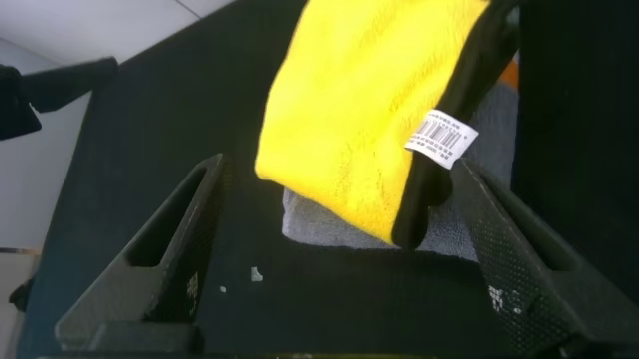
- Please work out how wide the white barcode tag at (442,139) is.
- ~2.4 centimetres
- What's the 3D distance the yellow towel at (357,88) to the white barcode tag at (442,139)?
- ~6.4 centimetres
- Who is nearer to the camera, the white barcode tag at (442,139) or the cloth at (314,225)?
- The white barcode tag
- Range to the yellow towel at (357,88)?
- ~19.1 centimetres
